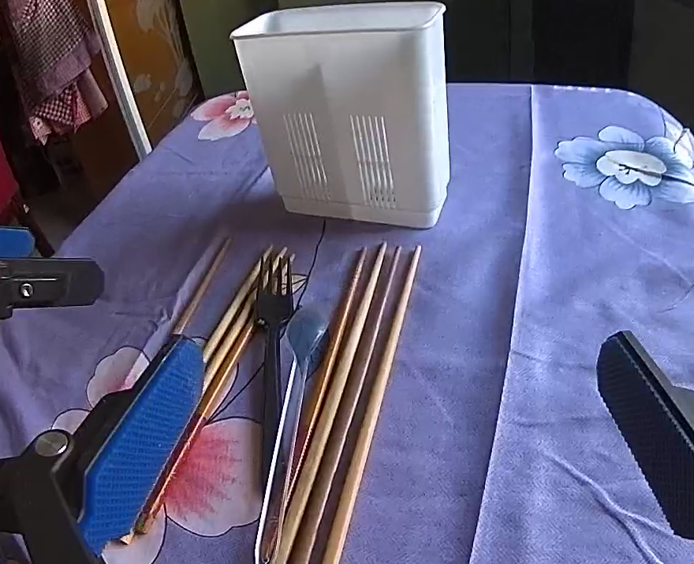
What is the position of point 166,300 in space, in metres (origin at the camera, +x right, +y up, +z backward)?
(-0.138, -0.017, -0.354)

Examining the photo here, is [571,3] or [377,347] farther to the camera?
[571,3]

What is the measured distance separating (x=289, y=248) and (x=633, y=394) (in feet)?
1.01

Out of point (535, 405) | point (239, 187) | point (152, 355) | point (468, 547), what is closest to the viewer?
point (468, 547)

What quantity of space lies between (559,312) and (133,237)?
1.195 feet

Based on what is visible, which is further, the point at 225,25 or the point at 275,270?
the point at 225,25

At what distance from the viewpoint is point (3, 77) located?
166.9 centimetres

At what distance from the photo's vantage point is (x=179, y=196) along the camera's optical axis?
460 mm

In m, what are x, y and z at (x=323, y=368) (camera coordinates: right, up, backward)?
(-0.014, -0.051, -0.285)

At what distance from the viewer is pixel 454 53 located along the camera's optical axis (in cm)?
173.6

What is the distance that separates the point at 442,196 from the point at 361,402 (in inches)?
6.85

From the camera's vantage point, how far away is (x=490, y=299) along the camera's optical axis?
0.30 metres

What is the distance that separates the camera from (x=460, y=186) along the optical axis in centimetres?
39.4

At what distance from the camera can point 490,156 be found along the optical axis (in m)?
0.42

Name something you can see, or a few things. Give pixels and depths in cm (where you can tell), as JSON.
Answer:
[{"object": "table", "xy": [596, 359]}, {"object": "white slotted utensil holder", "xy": [355, 117], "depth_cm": 31.0}, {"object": "clear blue spoon", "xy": [308, 334]}, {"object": "dark fork", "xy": [272, 319], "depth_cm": 31.8}]

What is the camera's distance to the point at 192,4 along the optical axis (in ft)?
5.10

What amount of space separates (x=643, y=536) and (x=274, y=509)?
7.15 inches

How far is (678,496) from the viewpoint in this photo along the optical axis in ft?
0.22
